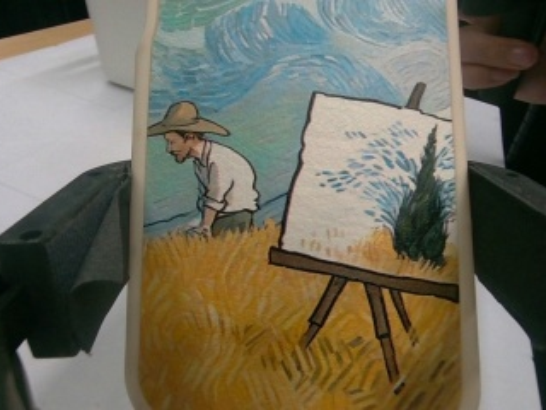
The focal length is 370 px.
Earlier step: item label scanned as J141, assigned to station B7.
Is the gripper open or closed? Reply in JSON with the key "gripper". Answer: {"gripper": "open"}
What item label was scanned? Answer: The scanned item label was J141.
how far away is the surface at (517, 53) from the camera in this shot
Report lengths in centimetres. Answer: 19.2 cm
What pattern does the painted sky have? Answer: Swirling brushstrokes
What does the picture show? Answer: A phone case printed with a painting of a man in a straw hat in a golden field beside an easel sits between two dark gripper fingers, above a white surface.
